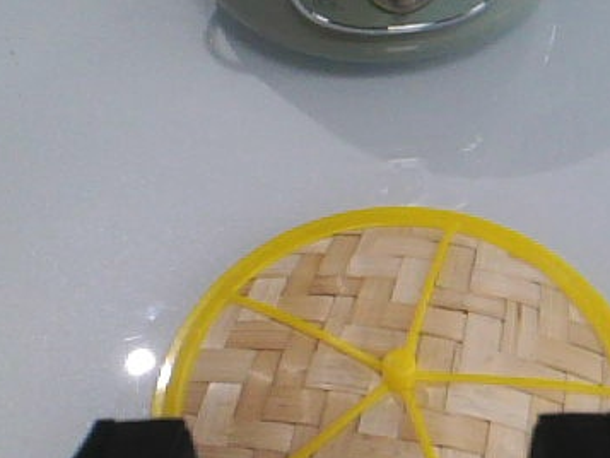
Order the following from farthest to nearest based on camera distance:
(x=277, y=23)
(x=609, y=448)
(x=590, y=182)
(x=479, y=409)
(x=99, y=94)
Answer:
(x=99, y=94) → (x=277, y=23) → (x=590, y=182) → (x=479, y=409) → (x=609, y=448)

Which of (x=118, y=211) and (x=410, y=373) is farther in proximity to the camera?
(x=118, y=211)

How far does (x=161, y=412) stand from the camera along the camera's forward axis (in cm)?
37.1

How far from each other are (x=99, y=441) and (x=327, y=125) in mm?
407

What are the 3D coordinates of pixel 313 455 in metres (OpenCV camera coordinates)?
(0.004, 0.092, 0.341)

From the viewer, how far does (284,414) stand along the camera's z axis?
0.353 m

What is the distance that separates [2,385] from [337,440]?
0.171 m

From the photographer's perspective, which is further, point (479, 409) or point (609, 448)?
point (479, 409)

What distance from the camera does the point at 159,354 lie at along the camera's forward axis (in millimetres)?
413

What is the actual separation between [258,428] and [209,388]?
33 mm

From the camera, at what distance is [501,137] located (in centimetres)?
48.7

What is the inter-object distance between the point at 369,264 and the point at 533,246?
0.273 ft

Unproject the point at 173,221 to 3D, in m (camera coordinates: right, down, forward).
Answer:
(-0.072, -0.004, 0.464)

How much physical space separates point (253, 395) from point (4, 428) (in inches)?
4.79

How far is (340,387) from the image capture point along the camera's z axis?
0.355m

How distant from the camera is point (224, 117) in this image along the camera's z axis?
51.1cm

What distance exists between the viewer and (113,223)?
1.526 ft

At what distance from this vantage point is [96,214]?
0.470 m

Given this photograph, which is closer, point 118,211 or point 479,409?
point 479,409

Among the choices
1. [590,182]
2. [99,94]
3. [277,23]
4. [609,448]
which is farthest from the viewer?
[99,94]

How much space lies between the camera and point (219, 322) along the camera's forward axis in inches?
15.61

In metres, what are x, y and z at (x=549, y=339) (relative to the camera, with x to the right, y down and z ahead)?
(0.110, 0.049, 0.373)

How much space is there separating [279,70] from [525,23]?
164 mm
